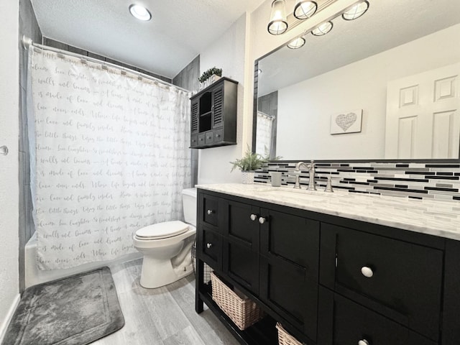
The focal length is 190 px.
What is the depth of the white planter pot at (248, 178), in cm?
150.5
